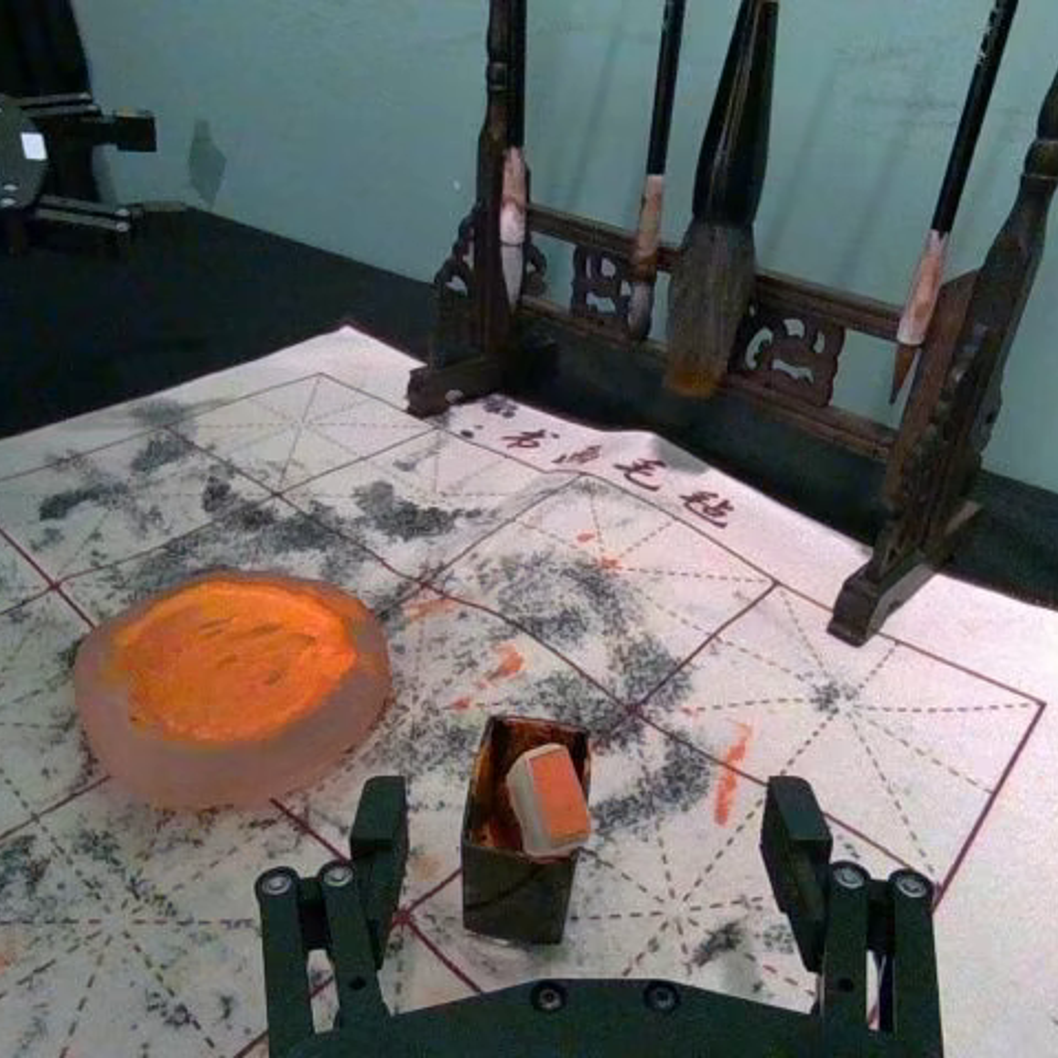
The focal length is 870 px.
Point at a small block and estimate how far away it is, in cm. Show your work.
Position in the image: (554, 796)
Opposite edges: (532, 750), (564, 855)
Size in the image = √((564 - 532)² + (855 - 750)²) = 110 px
Actual size ≈ 2.3 cm
Depth = focal length · actual size / size in the image = 870 · 2.3 / 110 = 18.2 cm
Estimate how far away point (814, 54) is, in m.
0.414
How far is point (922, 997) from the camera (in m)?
0.117
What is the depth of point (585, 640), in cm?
30.3
